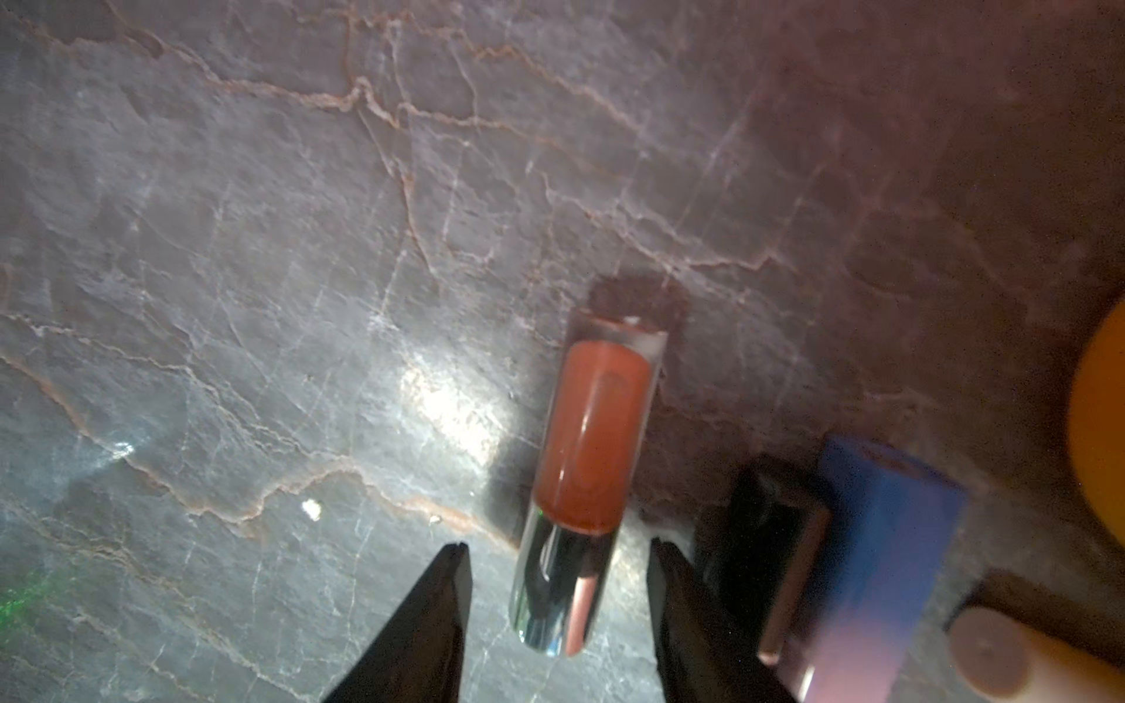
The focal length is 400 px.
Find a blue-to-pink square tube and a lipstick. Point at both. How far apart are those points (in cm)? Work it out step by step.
Blue-to-pink square tube: at (876, 549), depth ~ 8.2 cm
Lipstick: at (592, 438), depth ~ 8.5 cm
Difference across the image ~ 6.3 cm
Depth difference = 8.5 - 8.2 = 0.3 cm
Distance = sqrt(difference across the image**2 + depth difference**2) = sqrt(6.3**2 + 0.3**2) = 6.3 cm
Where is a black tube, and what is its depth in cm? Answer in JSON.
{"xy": [767, 517], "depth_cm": 8.5}
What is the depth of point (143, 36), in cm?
10.1
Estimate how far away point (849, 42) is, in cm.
8.5
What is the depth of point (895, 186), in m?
0.088
